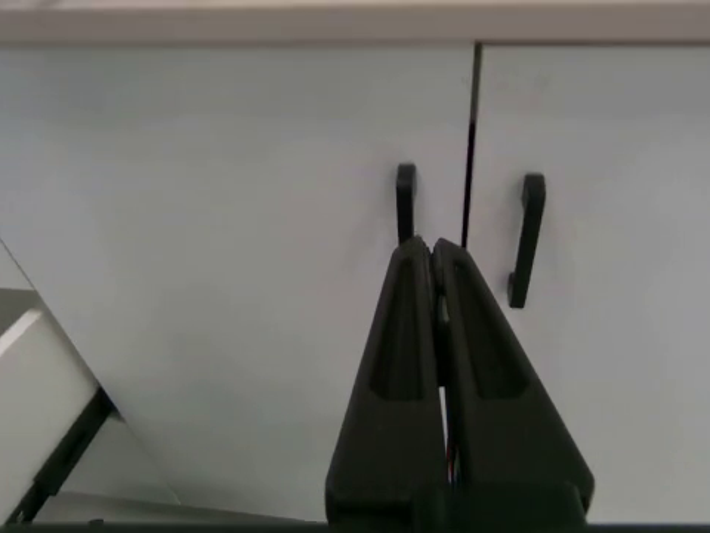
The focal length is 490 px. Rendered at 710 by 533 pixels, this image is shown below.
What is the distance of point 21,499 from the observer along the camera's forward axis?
1.620 ft

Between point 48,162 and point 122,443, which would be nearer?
point 48,162

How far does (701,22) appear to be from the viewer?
232 millimetres

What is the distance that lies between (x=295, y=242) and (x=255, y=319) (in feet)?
0.356

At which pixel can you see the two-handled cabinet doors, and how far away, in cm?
(666,326), 39.2 cm

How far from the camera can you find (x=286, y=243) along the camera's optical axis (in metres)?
0.389

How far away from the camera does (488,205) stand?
13.43 inches

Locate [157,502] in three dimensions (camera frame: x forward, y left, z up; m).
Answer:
(0.787, 0.311, -0.374)

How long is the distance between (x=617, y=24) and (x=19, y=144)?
39.7cm

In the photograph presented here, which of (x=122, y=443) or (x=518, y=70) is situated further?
(x=122, y=443)

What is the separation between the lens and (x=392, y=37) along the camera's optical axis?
0.843 ft

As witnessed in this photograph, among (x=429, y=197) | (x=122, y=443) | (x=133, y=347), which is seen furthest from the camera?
(x=122, y=443)

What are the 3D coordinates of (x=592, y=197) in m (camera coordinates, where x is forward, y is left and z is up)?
(0.320, -0.164, 0.048)

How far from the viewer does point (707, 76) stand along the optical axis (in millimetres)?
255

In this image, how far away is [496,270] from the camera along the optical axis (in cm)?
37.9

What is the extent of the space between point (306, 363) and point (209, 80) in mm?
287

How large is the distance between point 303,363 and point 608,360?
29.4cm

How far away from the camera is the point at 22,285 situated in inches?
18.69
